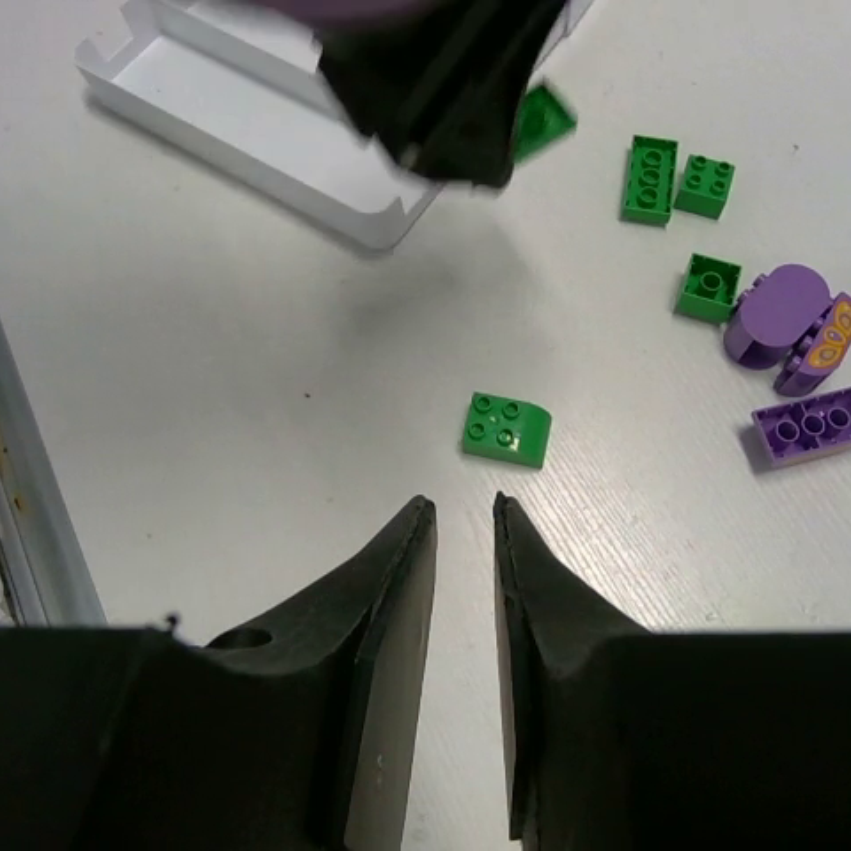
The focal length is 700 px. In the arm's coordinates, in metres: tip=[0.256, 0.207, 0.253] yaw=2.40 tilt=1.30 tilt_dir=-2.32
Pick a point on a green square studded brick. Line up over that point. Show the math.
Green square studded brick: pixel (708, 296)
Spot straight below the gripper: (470, 647)
Offset right in the image ≈ 0.145 m
Offset up in the image ≈ 0.207 m
Image right, in the arm's axes = (cos(yaw), sin(yaw)) = (cos(2.40), sin(2.40)) = (-0.737, 0.675)
Image up, in the arm's axes = (-sin(yaw), cos(yaw)) = (-0.675, -0.737)
Move = offset right × image right + offset up × image up = 0.145 × (-0.737, 0.675) + 0.207 × (-0.675, -0.737) = (-0.247, -0.055) m
New position = tip + move = (0.256, 0.207) + (-0.247, -0.055) = (0.009, 0.152) m
Distance to move = √((-0.247)² + (-0.055)²) = 0.253 m
Lined up before moving (within 0.02 m)? 0.253 ≥ 0.02, so no
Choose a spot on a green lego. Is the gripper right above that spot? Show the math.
Green lego: pixel (506, 429)
Spot straight below the gripper: (470, 647)
Offset right in the image ≈ 0.018 m
Offset up in the image ≈ 0.115 m
Image right, in the arm's axes = (cos(yaw), sin(yaw)) = (cos(2.40), sin(2.40)) = (-0.737, 0.675)
Image up, in the arm's axes = (-sin(yaw), cos(yaw)) = (-0.675, -0.737)
Move = offset right × image right + offset up × image up = 0.018 × (-0.737, 0.675) + 0.115 × (-0.675, -0.737) = (-0.091, -0.073) m
New position = tip + move = (0.256, 0.207) + (-0.091, -0.073) = (0.165, 0.134) m
Distance to move = √((-0.091)² + (-0.073)²) = 0.117 m
Lined up (within 0.02 m)? 0.117 ≥ 0.02, so no
